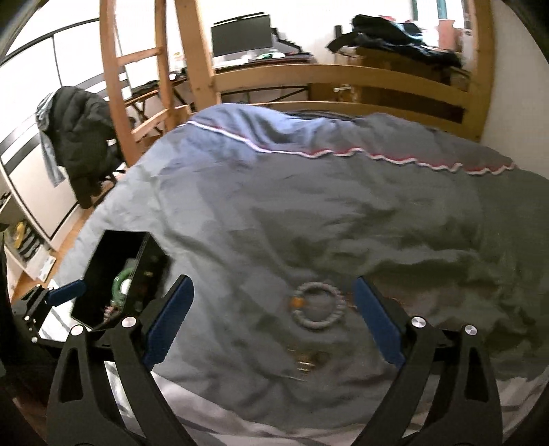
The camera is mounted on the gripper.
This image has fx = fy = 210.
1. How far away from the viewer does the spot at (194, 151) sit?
It's about 18 inches away.
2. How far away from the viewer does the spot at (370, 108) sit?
It's about 24 inches away.
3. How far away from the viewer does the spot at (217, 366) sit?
It's about 8 inches away.
